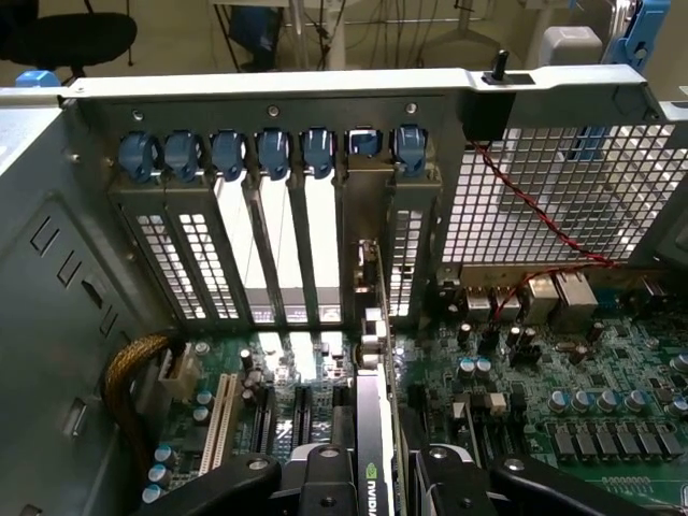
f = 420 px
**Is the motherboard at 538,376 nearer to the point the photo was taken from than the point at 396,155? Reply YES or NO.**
NO

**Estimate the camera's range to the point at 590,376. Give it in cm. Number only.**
23.8

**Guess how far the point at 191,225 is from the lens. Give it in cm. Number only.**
20.2

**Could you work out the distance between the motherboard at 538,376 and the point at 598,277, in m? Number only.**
0.075

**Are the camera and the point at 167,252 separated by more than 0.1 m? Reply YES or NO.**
YES

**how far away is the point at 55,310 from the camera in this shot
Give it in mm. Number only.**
158

